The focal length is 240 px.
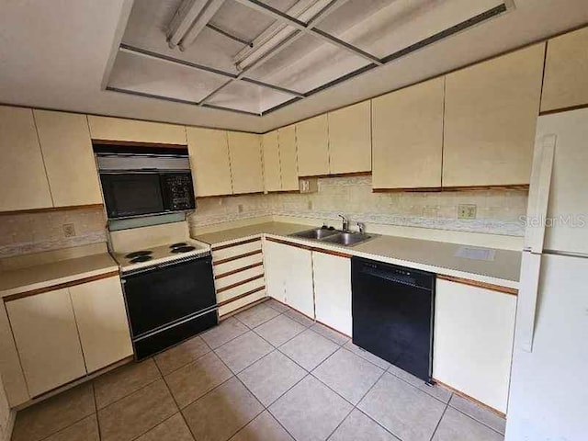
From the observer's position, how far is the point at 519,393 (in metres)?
1.17

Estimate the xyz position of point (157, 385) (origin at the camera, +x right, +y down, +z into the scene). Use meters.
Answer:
(-1.03, 1.25, 1.84)

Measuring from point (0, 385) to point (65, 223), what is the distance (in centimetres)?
118

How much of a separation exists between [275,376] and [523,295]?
5.39ft

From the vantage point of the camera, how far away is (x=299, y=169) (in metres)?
2.66

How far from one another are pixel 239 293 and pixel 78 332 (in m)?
1.36

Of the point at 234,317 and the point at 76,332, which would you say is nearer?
the point at 76,332

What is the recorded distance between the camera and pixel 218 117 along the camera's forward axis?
2.33 m

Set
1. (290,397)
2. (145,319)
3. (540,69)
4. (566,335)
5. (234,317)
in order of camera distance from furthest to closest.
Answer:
(234,317)
(145,319)
(290,397)
(540,69)
(566,335)

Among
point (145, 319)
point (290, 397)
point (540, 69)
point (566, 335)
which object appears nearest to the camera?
point (566, 335)

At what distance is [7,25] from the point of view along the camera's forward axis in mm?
930

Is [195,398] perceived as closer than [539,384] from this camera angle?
No

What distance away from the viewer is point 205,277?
7.92ft

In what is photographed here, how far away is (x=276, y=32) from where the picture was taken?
1.30m

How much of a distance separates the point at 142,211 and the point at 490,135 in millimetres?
2709

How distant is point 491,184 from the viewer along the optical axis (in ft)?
4.86

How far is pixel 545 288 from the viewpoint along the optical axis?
105cm

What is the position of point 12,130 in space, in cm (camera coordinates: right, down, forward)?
(-196, -63, 169)

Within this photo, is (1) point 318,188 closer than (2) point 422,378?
No

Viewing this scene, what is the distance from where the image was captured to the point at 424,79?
5.48ft

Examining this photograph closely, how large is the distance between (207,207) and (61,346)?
1743 millimetres

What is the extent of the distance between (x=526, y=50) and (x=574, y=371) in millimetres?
1549

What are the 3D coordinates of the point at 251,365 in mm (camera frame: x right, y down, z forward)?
(-349, 1183, 1991)
